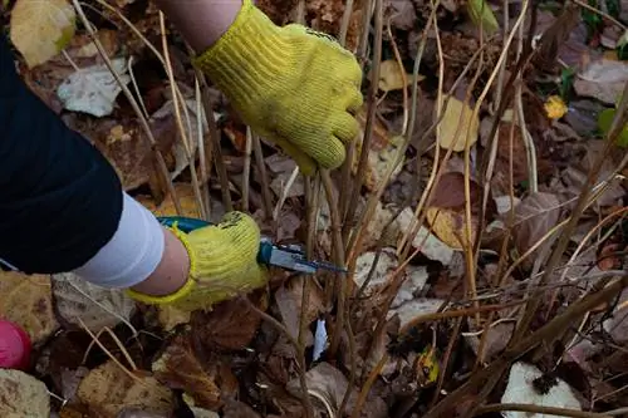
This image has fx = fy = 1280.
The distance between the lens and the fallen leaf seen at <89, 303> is 55.6 in.
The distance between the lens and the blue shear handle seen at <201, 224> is 53.7 in.
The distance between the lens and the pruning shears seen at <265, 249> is 52.9 in.
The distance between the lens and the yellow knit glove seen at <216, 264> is 51.2 in.
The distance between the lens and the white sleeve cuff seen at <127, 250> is 46.4 in.
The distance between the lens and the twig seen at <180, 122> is 55.4 in.
